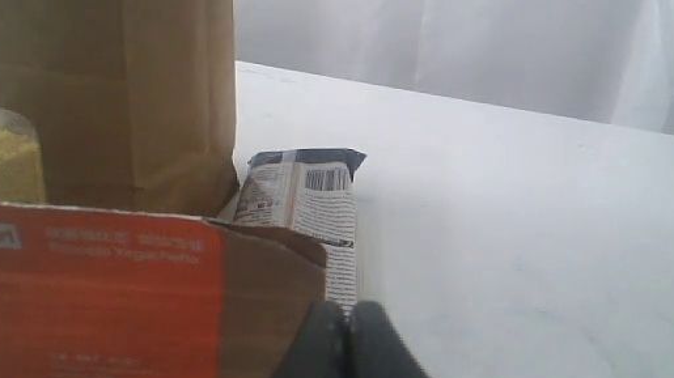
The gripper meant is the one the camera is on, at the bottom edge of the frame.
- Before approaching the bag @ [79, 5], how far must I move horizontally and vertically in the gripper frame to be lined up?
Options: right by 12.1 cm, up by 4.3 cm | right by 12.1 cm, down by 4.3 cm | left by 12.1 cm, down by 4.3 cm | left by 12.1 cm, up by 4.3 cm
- left by 12.1 cm, up by 4.3 cm
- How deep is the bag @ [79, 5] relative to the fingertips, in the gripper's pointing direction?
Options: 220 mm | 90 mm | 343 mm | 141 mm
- 220 mm
